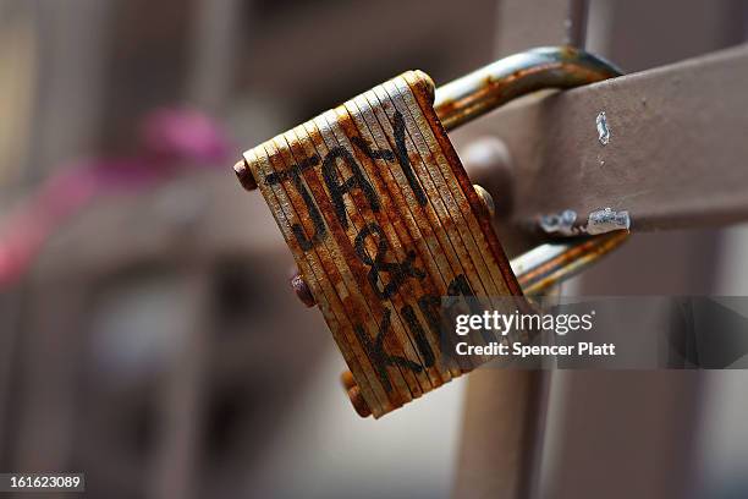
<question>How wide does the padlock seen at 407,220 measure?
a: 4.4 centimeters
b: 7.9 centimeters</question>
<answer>a</answer>
